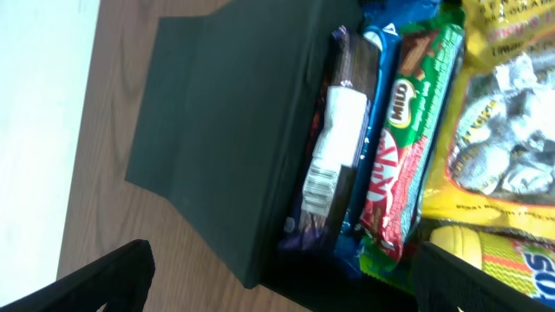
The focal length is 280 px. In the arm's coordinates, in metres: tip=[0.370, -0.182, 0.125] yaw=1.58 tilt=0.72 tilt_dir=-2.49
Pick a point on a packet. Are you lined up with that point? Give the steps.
Packet: at (432, 44)
Spot straight below the gripper: (340, 226)
Error right in the picture ≈ 0.051 m
Error up in the picture ≈ 0.099 m
Picture right, in the arm's axes = (cos(yaw), sin(yaw)) = (cos(1.58), sin(1.58)) = (-0.009, 1.000)
Picture up, in the arm's axes = (-sin(yaw), cos(yaw)) = (-1.000, -0.009)
Move = error right × picture right + error up × picture up = 0.051 × (-0.009, 1.000) + 0.099 × (-1.000, -0.009) = (-0.099, 0.050) m
New position = tip + move = (0.370, -0.182) + (-0.099, 0.050) = (0.271, -0.132) m
Length of the move = √((-0.099)² + 0.050²) = 0.111 m
Lined up (within 0.02 m)? 0.111 ≥ 0.02, so no
